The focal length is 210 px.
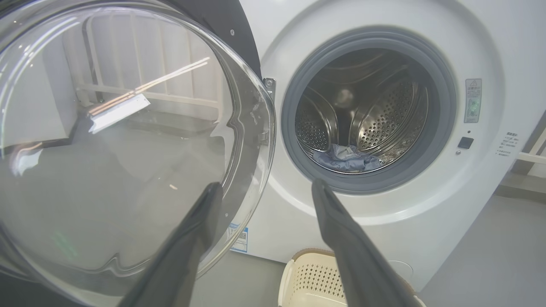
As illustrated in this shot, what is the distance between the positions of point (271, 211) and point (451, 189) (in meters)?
0.401

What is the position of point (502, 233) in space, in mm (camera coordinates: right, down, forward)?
(1015, 305, 876)

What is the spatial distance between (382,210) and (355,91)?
42.3 cm

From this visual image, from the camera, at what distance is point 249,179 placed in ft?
1.053

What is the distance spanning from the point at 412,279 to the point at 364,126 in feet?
1.626

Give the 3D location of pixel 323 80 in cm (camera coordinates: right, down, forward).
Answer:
(16.8, -29.1, 71.1)

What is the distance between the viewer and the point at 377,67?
2.153 feet

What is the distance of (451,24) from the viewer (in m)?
0.316

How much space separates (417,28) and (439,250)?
19.42 inches

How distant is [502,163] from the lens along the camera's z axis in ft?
1.240

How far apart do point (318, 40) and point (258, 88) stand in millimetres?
204

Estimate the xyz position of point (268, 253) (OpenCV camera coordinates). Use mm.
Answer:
(-18, 263, 611)

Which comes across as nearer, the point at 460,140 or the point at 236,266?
the point at 460,140

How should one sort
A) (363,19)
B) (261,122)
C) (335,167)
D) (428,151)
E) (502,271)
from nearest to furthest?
(261,122), (363,19), (428,151), (335,167), (502,271)

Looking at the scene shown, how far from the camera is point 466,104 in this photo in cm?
36.5

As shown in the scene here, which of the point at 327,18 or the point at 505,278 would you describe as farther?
the point at 505,278

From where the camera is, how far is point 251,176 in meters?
0.321

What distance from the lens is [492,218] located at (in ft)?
3.190

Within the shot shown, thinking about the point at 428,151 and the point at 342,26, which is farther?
the point at 428,151

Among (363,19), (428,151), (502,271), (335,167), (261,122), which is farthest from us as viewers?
(502,271)

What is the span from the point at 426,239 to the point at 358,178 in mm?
213

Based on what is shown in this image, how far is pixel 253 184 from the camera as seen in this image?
0.314 m

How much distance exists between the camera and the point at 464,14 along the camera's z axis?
30.1 centimetres
